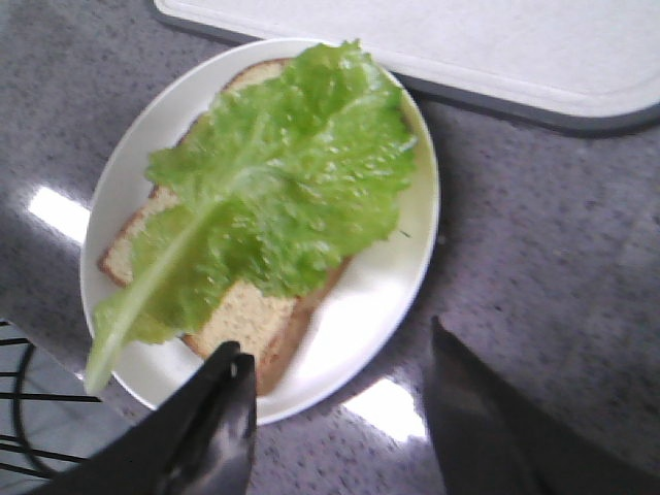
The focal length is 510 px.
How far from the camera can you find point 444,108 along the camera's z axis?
22.8 cm

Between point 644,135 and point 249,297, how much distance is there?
0.167m

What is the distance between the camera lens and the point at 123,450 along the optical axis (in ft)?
0.238

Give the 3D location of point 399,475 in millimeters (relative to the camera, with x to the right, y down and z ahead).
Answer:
(28, 92, 195)

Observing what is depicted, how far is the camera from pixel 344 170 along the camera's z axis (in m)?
0.190

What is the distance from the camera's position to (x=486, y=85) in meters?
0.216

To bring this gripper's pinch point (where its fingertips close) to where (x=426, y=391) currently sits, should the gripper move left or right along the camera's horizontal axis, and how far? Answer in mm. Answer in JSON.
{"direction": "right", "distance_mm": 18}

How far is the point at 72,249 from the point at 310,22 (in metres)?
0.186

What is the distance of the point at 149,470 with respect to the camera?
0.067 m

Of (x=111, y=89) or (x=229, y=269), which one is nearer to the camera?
(x=229, y=269)

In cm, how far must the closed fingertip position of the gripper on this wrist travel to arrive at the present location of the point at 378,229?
7.3

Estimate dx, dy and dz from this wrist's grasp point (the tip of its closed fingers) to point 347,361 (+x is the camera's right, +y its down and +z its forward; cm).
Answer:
(0.5, 1.8, 8.5)

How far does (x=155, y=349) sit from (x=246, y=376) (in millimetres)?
164

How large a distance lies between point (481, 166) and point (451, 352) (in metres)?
0.132

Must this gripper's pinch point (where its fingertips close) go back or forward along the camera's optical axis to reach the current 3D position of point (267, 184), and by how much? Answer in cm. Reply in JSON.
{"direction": "forward", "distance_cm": 7.5}

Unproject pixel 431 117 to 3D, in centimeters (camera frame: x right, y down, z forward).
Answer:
(4.7, -5.4, 23.0)

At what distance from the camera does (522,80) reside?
21.1 cm

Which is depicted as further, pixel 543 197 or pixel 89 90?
pixel 89 90

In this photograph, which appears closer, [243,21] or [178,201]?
[178,201]

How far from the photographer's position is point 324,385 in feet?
0.654

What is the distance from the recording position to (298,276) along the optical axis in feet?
0.596

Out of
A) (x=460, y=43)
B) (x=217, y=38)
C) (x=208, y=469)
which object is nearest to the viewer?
(x=208, y=469)

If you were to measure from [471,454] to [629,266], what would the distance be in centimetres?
13.7

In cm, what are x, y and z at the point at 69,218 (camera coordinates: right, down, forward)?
(-15.4, -1.0, 30.7)

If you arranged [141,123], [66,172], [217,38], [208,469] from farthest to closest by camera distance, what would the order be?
[66,172], [217,38], [141,123], [208,469]

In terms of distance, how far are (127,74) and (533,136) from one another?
9.65 inches

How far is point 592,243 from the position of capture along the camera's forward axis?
0.624ft
